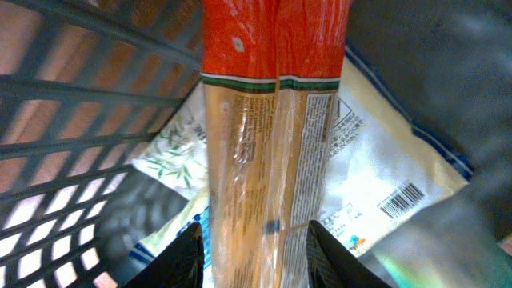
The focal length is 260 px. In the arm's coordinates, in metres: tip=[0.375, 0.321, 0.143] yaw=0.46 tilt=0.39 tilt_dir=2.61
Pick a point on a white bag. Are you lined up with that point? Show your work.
White bag: pixel (400, 184)
Where the gripper would land: (286, 169)
Gap right in the picture ≈ 0.076 m
Gap up in the picture ≈ -0.001 m
Picture right, in the arm's axes = (cos(yaw), sin(yaw)) = (cos(0.46), sin(0.46)) = (0.896, 0.444)
Picture up, in the arm's axes = (-sin(yaw), cos(yaw)) = (-0.444, 0.896)
Move = gap right × picture right + gap up × picture up = 0.076 × (0.896, 0.444) + (-0.001) × (-0.444, 0.896) = (0.069, 0.033) m
Target = tip + move = (0.375, 0.321) + (0.069, 0.033) = (0.444, 0.354) m
Distance to move = √(0.069² + 0.033²) = 0.076 m
Lined up (within 0.02 m)? 0.076 ≥ 0.02, so no
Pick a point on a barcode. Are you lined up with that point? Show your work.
Barcode: pixel (399, 201)
Where the gripper would land: (286, 169)
Gap right in the picture ≈ 0.077 m
Gap up in the picture ≈ -0.013 m
Picture right, in the arm's axes = (cos(yaw), sin(yaw)) = (cos(0.46), sin(0.46)) = (0.896, 0.444)
Picture up, in the arm's axes = (-sin(yaw), cos(yaw)) = (-0.444, 0.896)
Move = gap right × picture right + gap up × picture up = 0.077 × (0.896, 0.444) + (-0.013) × (-0.444, 0.896) = (0.075, 0.023) m
Target = tip + move = (0.375, 0.321) + (0.075, 0.023) = (0.450, 0.344) m
Distance to move = √(0.075² + 0.023²) = 0.078 m
Lined up (within 0.02 m)? 0.078 ≥ 0.02, so no
